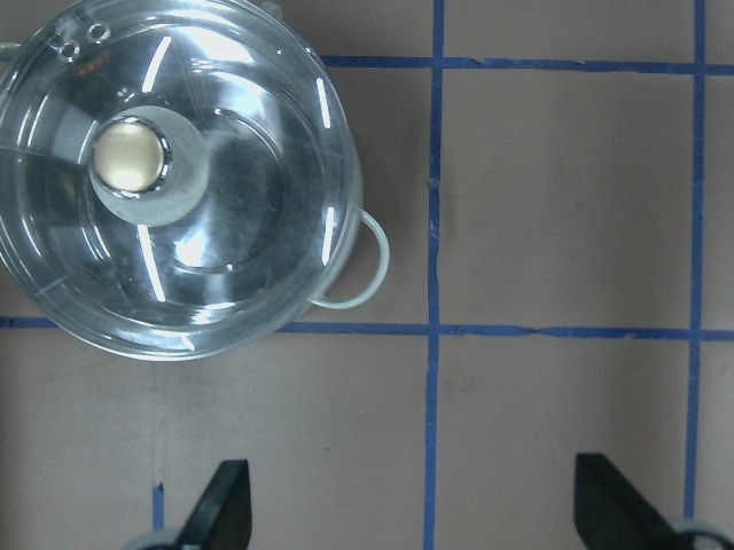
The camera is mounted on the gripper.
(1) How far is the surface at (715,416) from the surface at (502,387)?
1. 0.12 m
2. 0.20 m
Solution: 2
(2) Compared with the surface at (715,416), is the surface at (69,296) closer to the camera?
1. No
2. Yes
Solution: 2
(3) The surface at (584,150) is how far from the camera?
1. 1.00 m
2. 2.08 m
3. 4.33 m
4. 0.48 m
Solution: 4
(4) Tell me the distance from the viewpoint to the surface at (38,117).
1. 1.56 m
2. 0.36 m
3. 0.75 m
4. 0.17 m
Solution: 2
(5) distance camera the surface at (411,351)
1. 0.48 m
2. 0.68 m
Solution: 1
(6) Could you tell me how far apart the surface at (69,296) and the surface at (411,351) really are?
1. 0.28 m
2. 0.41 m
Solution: 1
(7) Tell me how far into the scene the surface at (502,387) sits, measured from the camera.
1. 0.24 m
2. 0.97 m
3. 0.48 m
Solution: 3
